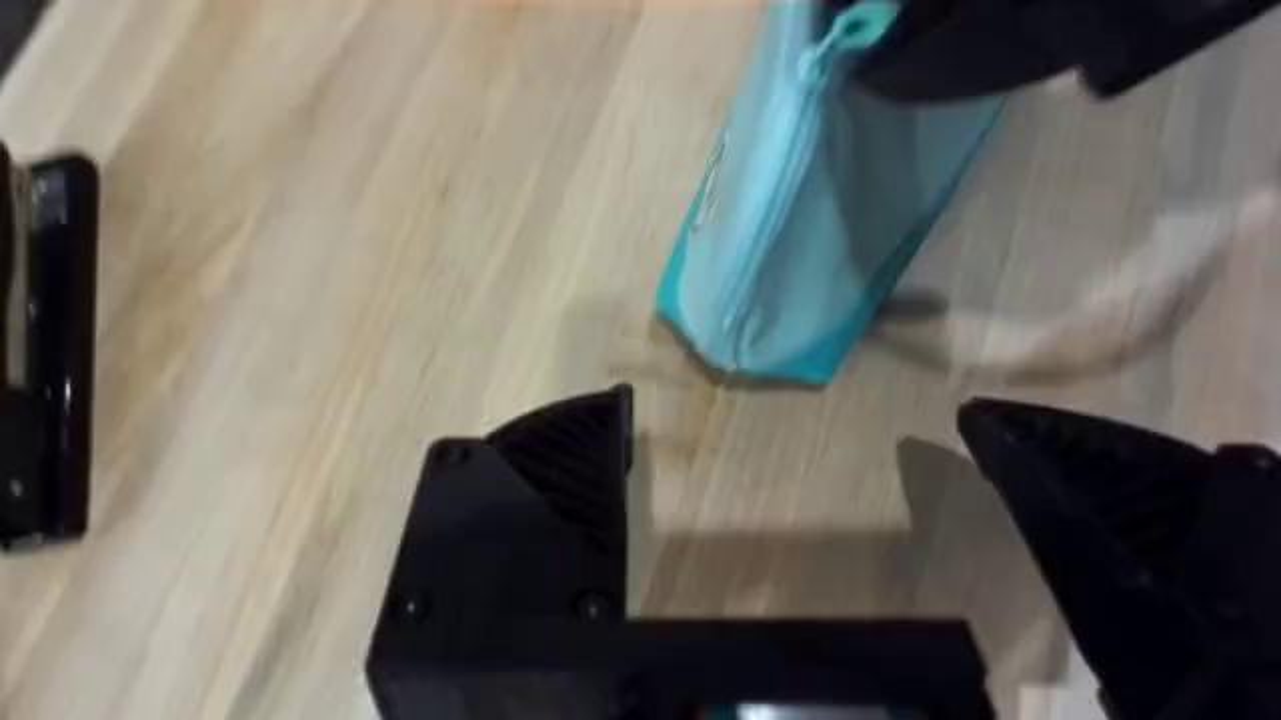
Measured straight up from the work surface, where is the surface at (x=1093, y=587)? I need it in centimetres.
Measured up from the work surface, the surface at (x=1093, y=587) is at 14.6 centimetres.
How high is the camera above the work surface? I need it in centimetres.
The camera is 28.3 centimetres above the work surface.
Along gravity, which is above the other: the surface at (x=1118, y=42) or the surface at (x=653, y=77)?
Of the surface at (x=1118, y=42) and the surface at (x=653, y=77), the surface at (x=1118, y=42) is higher.
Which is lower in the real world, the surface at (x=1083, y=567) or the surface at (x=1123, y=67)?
The one that's lower is the surface at (x=1083, y=567).
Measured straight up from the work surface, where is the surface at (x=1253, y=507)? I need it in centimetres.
The surface at (x=1253, y=507) is 15.6 centimetres above the work surface.
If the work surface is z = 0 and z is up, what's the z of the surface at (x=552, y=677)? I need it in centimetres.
Relative to the work surface, the height of the surface at (x=552, y=677) is 19.8 centimetres.
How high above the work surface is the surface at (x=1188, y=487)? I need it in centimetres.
Measured up from the work surface, the surface at (x=1188, y=487) is at 14.8 centimetres.
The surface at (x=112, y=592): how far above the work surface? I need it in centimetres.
Relative to the work surface, the height of the surface at (x=112, y=592) is 0.0 centimetres.
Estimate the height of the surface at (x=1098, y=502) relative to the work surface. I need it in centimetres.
Measured up from the work surface, the surface at (x=1098, y=502) is at 14.8 centimetres.
